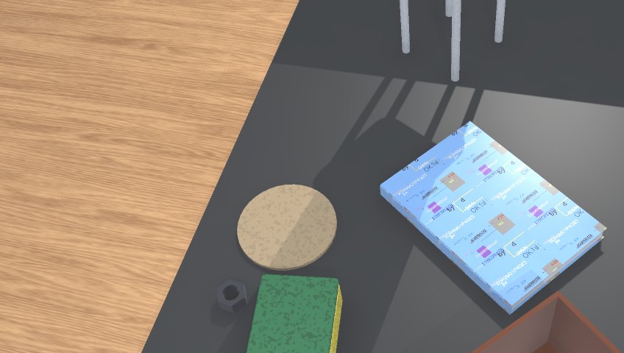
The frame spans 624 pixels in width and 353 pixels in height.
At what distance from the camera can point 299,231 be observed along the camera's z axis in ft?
2.629

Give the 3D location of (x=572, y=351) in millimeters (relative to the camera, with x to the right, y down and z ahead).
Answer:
(217, 146, 666)

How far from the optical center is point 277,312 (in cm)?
70.9

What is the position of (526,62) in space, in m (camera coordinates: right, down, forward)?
(0.243, -0.129, 0.905)

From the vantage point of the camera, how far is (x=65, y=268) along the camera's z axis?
5.720 feet

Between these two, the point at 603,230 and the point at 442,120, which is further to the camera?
the point at 442,120

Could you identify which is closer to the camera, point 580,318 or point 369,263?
point 580,318

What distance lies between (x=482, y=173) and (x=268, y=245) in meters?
0.225

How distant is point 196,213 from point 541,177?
3.655 ft

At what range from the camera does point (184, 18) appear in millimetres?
2193

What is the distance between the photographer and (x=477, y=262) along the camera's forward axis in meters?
0.740

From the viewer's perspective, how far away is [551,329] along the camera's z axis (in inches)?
26.72

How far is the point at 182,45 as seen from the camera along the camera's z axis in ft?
6.988

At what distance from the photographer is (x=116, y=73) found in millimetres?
2097

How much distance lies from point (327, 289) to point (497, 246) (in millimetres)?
166

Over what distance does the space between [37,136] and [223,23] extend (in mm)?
570

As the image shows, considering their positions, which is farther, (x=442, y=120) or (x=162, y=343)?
(x=442, y=120)
